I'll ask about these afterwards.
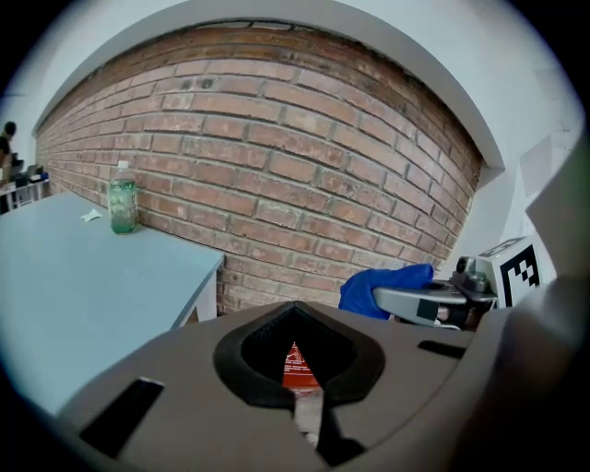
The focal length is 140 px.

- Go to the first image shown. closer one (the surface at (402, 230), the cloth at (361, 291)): The cloth at (361, 291).
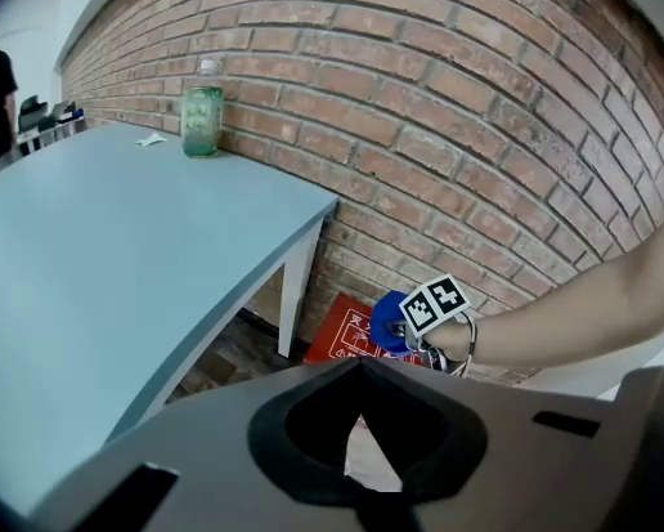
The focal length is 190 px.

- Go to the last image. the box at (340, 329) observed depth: 425 mm.
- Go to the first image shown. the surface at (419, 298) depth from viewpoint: 104 mm.
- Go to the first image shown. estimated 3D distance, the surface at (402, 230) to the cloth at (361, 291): 365 mm.
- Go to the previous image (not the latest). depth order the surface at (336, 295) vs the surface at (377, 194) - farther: The surface at (336, 295).
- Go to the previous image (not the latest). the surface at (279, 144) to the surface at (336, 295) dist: 501 mm.
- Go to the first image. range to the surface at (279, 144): 291 mm.
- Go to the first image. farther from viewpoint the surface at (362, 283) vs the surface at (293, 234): The surface at (293, 234).
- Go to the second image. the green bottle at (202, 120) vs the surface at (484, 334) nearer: The surface at (484, 334).
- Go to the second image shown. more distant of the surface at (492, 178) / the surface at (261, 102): The surface at (261, 102).
